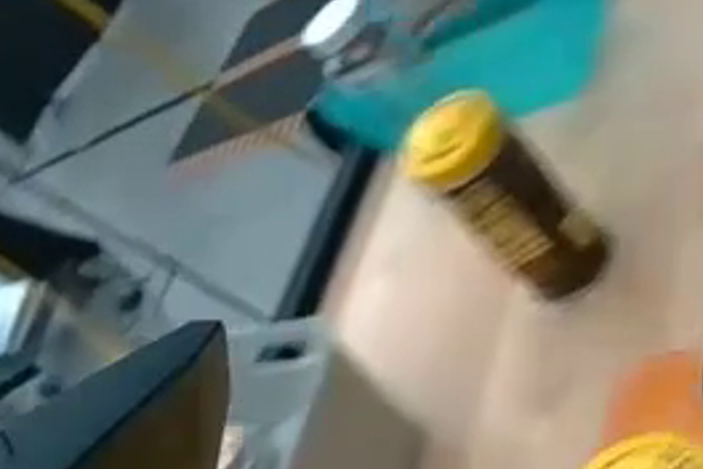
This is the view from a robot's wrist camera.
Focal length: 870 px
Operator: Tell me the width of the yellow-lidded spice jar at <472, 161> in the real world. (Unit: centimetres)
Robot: 4.3 cm
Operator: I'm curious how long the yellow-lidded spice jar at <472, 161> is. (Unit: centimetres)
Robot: 11.6 cm
